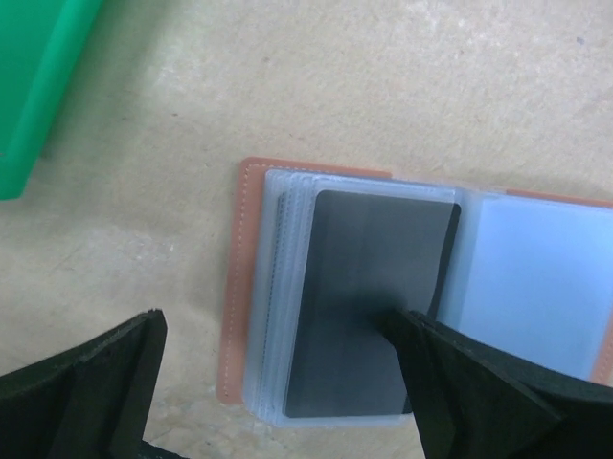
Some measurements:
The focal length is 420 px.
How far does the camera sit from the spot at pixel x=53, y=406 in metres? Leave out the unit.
0.075
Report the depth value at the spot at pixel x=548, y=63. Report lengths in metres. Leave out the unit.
0.157
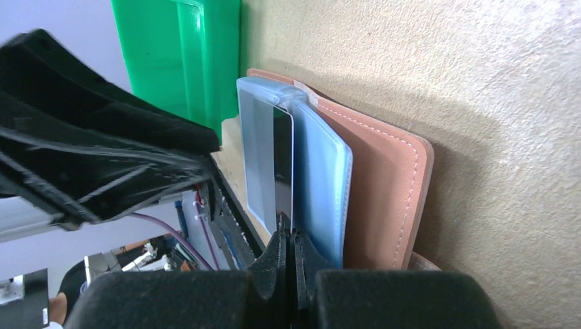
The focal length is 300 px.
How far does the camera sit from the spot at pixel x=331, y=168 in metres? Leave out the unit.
0.115
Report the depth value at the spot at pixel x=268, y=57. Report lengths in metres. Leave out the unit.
0.192
